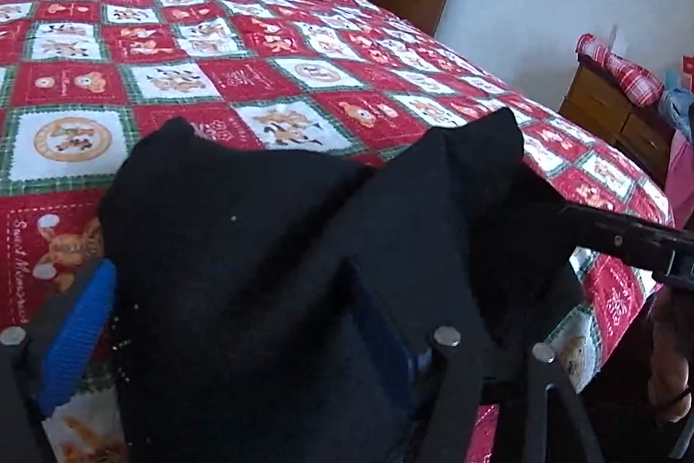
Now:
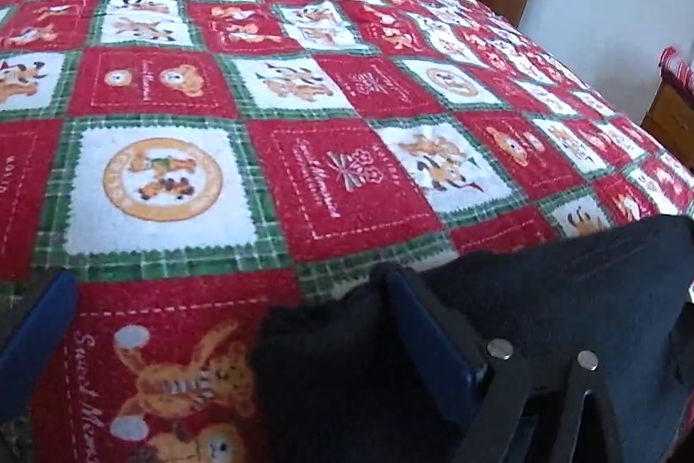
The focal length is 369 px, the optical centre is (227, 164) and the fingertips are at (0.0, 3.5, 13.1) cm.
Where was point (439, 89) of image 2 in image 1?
[302, 78]
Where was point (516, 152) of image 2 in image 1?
[365, 118]
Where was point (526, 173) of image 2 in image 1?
[371, 132]
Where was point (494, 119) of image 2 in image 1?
[350, 97]
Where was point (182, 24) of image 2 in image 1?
[95, 44]
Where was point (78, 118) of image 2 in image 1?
[17, 108]
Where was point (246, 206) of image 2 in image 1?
[125, 153]
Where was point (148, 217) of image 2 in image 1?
[62, 159]
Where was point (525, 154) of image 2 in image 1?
[374, 119]
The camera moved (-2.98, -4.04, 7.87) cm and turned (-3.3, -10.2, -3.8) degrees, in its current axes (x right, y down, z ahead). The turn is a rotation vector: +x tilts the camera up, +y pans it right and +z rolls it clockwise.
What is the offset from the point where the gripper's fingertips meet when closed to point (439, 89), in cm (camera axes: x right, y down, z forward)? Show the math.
Same point in image 1: (302, 78)
Lens distortion: too large to triangulate
Depth ≈ 27.2 cm
Right of the camera ≈ 18.0 cm
Down from the camera ≈ -6.4 cm
Offset = (right, down, depth) − fingertips = (18.0, -6.4, 27.2) − (0.0, 3.5, 13.1) = (18.0, -9.9, 14.1) cm
Is that point where the fingertips would close? no
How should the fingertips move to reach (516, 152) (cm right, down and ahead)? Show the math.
Same point in image 1: (365, 118)
Lens distortion: too large to triangulate
Depth ≈ 21.0 cm
Right of the camera ≈ 21.3 cm
Down from the camera ≈ -0.9 cm
Offset = (right, down, depth) − fingertips = (21.3, -0.9, 21.0) − (0.0, 3.5, 13.1) = (21.3, -4.4, 7.9) cm
Is that point where the fingertips would close? no
